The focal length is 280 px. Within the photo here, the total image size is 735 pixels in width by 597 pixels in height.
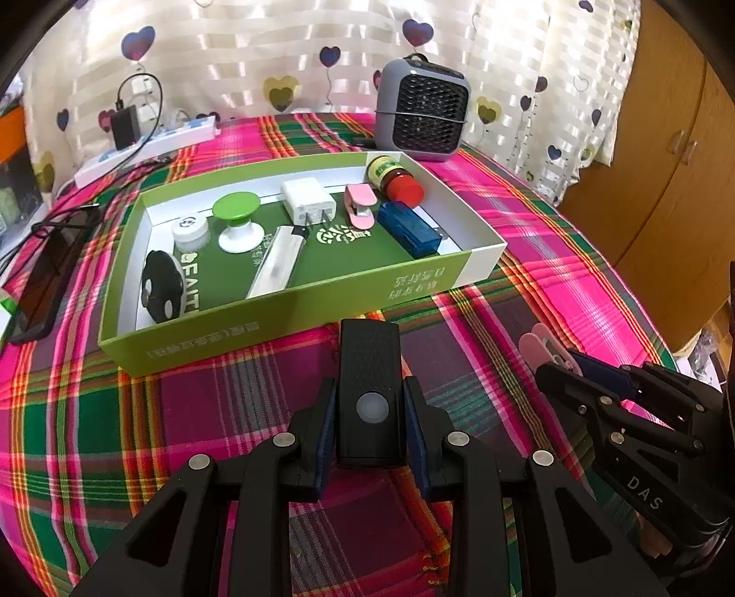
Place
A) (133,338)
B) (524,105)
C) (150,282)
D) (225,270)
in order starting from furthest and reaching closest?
1. (524,105)
2. (225,270)
3. (150,282)
4. (133,338)

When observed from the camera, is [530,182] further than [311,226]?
Yes

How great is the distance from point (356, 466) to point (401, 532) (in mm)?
41

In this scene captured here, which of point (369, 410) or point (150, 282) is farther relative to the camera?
point (150, 282)

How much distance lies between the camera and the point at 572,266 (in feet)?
0.772

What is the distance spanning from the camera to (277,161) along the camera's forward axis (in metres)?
0.198

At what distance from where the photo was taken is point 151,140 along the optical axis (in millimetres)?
267

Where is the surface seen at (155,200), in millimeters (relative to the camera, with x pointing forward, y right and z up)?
(167, -168, 89)

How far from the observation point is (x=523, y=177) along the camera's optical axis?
0.769m

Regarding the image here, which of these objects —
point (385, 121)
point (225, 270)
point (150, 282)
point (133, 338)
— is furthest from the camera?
point (385, 121)

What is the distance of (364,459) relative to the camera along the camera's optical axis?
9.2cm

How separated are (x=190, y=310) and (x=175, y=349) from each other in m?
0.038

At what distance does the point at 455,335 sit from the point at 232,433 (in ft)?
0.428

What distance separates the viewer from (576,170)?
2.163 feet

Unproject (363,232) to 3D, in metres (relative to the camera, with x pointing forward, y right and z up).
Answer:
(0.203, -0.002, 0.059)

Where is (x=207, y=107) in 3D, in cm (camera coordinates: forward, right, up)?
(34.1, -27.9, 35.9)

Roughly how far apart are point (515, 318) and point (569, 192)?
0.936 metres

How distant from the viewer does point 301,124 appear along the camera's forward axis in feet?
1.231

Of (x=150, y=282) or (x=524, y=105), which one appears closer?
(x=150, y=282)

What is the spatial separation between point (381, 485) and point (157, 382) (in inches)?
4.73

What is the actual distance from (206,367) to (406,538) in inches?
4.89

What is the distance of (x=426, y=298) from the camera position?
175 millimetres

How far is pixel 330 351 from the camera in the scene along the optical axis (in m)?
0.143
